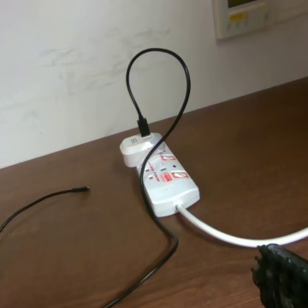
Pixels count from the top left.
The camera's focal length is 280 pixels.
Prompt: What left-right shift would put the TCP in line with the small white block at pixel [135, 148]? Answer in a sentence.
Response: It comes to 0.009 m to the right.

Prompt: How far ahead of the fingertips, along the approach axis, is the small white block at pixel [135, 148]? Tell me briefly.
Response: 0.322 m.

